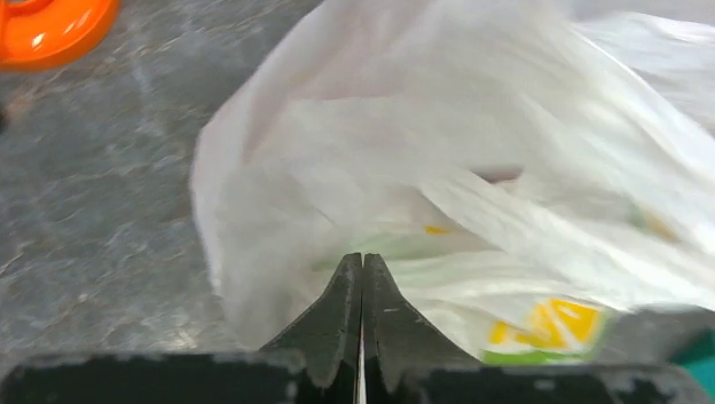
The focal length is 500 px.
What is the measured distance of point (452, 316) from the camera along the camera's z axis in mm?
179

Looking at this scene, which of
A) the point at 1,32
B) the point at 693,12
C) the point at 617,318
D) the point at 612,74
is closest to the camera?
the point at 612,74

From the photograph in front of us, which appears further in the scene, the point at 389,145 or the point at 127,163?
the point at 127,163

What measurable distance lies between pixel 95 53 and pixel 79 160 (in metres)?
0.059

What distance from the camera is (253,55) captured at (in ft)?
0.917

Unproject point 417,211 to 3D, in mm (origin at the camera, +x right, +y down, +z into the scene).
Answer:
(21, 3, 174)

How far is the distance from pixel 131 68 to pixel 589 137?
230mm

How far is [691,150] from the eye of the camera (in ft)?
0.565

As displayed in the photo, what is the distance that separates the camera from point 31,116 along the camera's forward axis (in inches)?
10.09

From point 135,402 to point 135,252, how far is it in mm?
241

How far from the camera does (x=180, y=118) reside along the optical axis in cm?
26.7

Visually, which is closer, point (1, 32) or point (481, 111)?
point (481, 111)

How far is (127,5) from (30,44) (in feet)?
0.174

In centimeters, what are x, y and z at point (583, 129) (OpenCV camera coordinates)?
(8.0, -2.5, 17.2)

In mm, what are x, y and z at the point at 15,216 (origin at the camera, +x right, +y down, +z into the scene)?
(-168, 7, 247)

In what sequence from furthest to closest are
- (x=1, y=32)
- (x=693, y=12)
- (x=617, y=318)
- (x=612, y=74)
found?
(x=617, y=318)
(x=1, y=32)
(x=693, y=12)
(x=612, y=74)

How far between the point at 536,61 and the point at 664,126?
0.050 m

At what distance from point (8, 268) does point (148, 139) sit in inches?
3.56

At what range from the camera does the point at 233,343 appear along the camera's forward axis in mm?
251

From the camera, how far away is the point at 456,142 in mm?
177

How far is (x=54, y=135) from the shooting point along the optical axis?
10.09 inches

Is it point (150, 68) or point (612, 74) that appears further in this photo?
point (150, 68)

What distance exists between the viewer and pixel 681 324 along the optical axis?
28.9 cm
